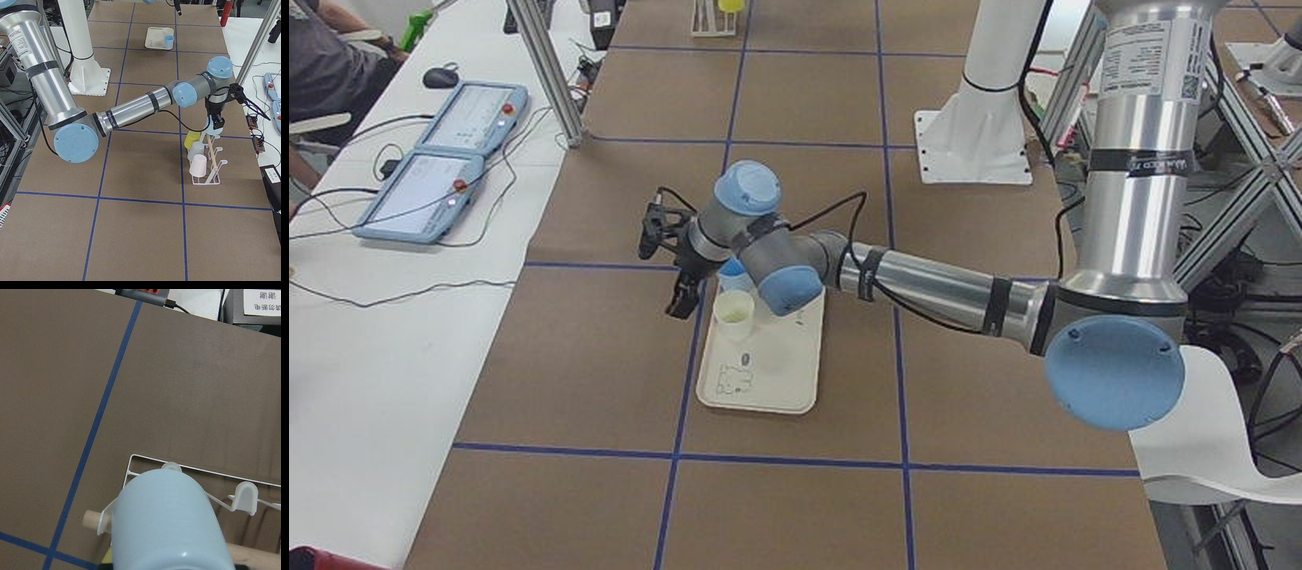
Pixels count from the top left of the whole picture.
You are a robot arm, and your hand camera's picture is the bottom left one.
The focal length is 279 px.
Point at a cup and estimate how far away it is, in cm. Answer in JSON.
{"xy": [166, 521], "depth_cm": 13.1}
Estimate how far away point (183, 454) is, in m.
0.405
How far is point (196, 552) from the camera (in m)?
0.118
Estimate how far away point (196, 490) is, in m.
0.164
